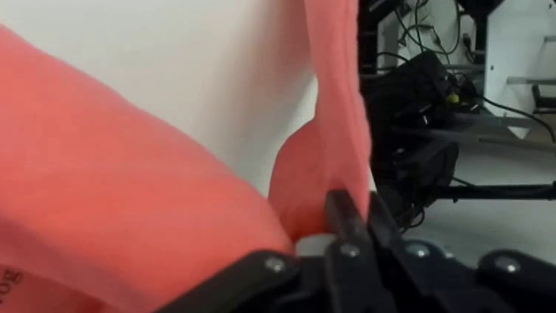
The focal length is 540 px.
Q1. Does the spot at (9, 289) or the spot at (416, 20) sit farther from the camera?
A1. The spot at (416, 20).

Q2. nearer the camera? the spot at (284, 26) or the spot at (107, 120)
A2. The spot at (107, 120).

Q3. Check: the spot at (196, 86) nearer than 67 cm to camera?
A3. Yes.

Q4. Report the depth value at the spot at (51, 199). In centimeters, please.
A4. ~15.1 cm.

